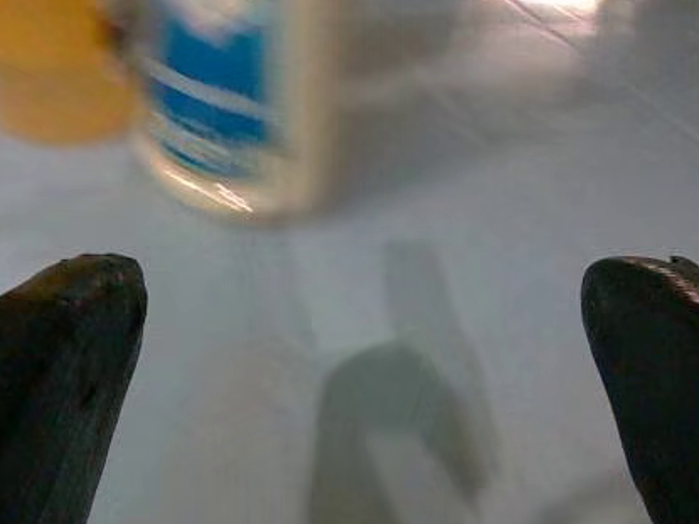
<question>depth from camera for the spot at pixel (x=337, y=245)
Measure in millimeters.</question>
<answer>199 millimeters</answer>
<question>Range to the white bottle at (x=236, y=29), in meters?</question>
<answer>0.152 meters</answer>
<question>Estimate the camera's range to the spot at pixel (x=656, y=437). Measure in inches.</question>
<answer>3.3 inches</answer>
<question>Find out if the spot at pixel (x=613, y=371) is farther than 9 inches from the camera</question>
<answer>nope</answer>
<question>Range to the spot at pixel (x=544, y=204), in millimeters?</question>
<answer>233 millimeters</answer>
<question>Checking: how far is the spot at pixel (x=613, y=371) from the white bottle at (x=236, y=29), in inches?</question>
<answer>4.2 inches</answer>
